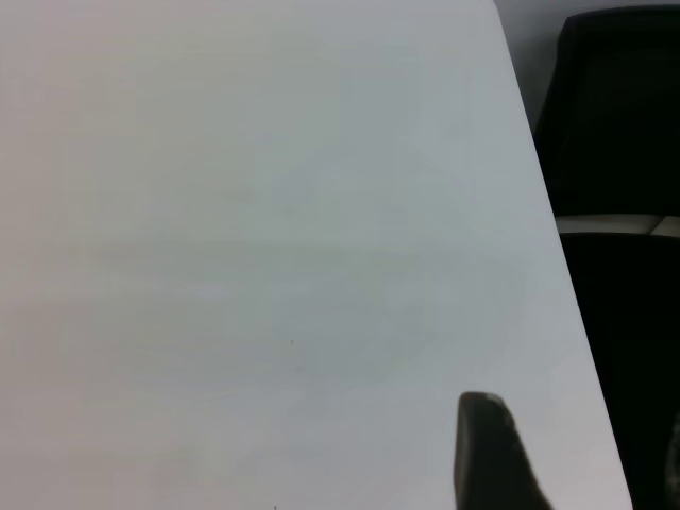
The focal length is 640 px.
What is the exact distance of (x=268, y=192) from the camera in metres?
0.573

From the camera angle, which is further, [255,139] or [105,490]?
[255,139]

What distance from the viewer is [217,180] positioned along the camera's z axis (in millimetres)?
574

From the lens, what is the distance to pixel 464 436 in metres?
0.115

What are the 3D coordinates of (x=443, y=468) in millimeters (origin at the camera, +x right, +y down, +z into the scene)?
(78, 148, 462)

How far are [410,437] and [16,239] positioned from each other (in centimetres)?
34.8

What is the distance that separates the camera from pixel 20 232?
1.738 feet

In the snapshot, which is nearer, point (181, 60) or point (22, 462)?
point (22, 462)

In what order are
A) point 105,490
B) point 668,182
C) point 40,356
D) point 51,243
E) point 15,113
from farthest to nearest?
1. point 668,182
2. point 15,113
3. point 51,243
4. point 40,356
5. point 105,490

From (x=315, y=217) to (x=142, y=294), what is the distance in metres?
0.158

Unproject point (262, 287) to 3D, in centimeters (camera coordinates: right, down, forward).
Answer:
(-5.8, 2.2, 52.3)

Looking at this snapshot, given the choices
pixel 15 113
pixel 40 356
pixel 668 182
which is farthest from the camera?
pixel 668 182

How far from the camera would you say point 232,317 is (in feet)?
1.665

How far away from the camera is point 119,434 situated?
454 mm

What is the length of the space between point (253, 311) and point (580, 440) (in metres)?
0.264

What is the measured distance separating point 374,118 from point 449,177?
0.097 metres

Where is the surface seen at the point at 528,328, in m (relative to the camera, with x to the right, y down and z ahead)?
(0.157, 0.055, 0.525)

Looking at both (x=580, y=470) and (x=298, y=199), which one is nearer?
(x=580, y=470)

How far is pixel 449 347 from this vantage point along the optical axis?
0.510 meters

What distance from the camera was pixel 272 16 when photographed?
69.1cm

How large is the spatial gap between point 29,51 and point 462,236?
452 millimetres

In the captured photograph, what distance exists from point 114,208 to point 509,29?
593 mm

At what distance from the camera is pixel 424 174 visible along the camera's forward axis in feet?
1.966
